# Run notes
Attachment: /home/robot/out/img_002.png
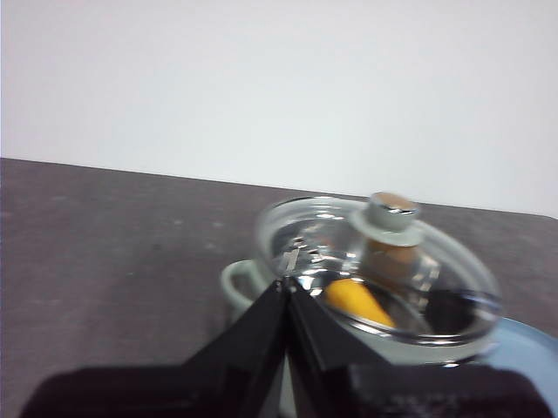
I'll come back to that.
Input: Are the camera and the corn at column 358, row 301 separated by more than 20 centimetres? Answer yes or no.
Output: yes
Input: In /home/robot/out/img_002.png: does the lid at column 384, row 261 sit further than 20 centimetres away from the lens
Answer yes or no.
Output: yes
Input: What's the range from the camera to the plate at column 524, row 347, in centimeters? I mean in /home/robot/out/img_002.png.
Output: 51.5 centimetres
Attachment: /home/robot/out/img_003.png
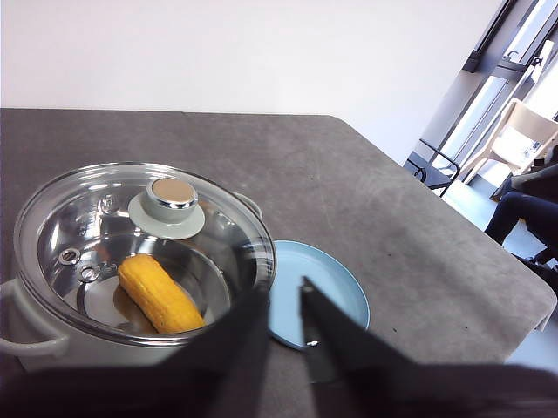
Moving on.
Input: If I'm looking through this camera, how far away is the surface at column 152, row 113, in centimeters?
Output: 85.3 centimetres
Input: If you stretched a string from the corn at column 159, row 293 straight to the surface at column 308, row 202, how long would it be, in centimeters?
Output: 44.4 centimetres
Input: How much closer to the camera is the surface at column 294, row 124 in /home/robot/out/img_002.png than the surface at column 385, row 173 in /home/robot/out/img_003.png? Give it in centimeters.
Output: 20.1 centimetres
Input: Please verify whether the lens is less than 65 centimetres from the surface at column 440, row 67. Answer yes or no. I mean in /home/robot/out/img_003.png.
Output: no
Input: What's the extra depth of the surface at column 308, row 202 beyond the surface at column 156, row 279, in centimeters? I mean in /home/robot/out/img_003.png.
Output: 38.6 centimetres
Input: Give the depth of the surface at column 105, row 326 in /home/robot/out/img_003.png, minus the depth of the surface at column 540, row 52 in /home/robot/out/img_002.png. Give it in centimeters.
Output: -58.0 centimetres
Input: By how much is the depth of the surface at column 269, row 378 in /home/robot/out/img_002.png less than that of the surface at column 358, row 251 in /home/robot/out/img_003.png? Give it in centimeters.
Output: 62.9 centimetres
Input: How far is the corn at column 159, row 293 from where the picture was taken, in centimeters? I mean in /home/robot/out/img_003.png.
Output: 39.8 centimetres
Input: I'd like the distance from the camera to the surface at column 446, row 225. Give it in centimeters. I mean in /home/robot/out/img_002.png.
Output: 86.8 centimetres
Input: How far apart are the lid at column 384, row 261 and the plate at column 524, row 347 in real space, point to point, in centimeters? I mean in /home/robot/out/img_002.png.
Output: 26.4 centimetres
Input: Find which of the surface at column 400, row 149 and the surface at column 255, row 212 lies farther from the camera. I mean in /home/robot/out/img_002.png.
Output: the surface at column 400, row 149
